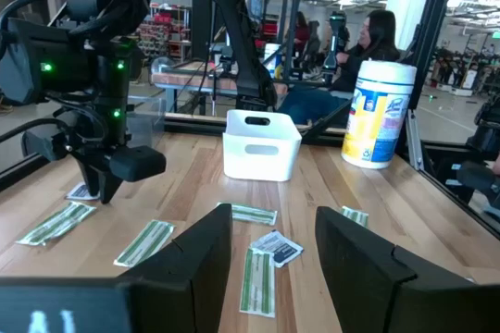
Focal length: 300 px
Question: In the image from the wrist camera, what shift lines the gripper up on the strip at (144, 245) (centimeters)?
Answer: Left by 14.0 centimeters, down by 15.2 centimeters.

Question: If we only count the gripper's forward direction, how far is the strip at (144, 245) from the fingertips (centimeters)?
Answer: 20.7 centimeters.

